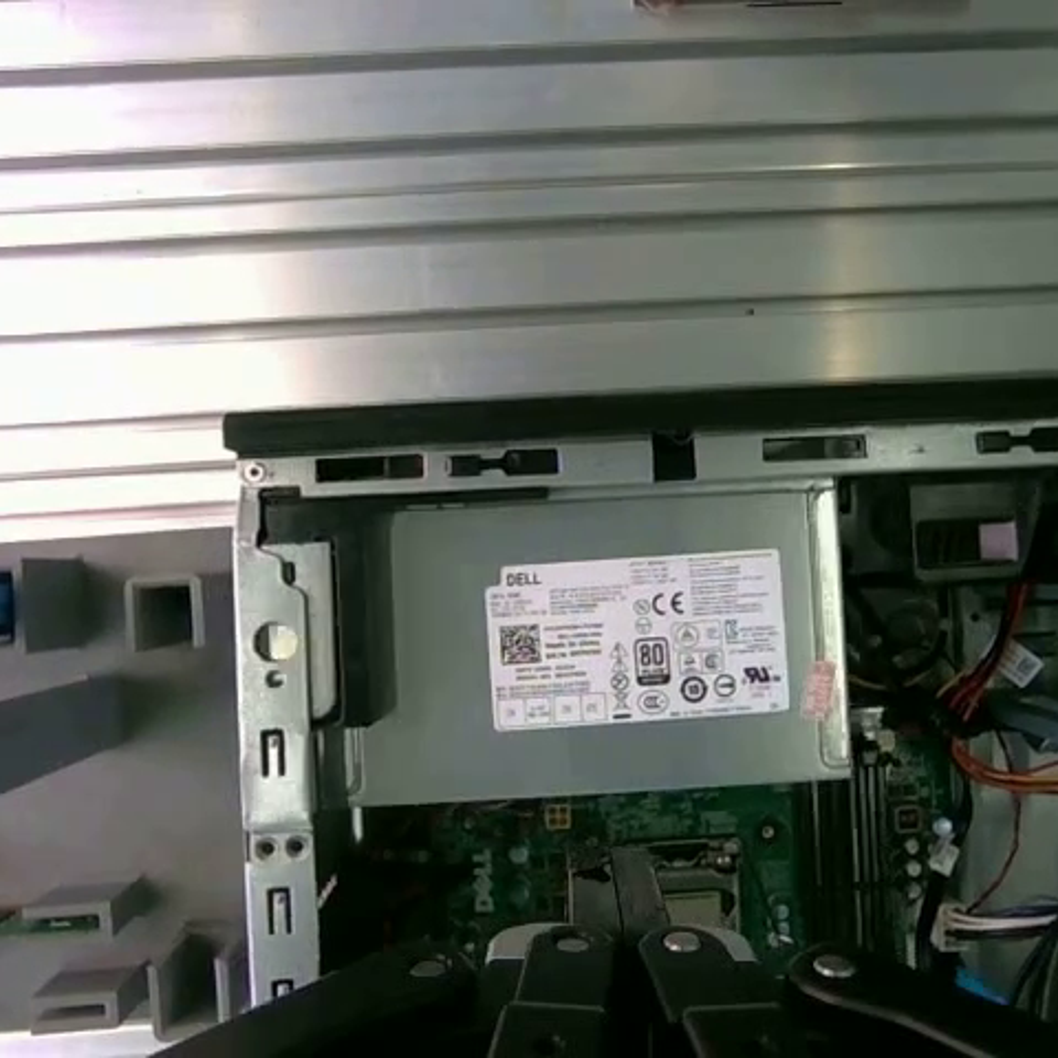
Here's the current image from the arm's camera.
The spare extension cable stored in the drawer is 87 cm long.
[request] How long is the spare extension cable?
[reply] 87 cm
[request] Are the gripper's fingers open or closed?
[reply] Closed, or nearly so
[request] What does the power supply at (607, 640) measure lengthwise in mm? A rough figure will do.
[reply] 115 millimetres
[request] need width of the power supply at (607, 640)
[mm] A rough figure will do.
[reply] 75 millimetres
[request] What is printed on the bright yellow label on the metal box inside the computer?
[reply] The label is white rather than yellow, and it has a brand name, a square code and certification symbols printed on it.
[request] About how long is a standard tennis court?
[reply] A standard tennis court is about 23.8 metres long.
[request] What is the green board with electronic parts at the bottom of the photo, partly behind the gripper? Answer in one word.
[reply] Motherboard
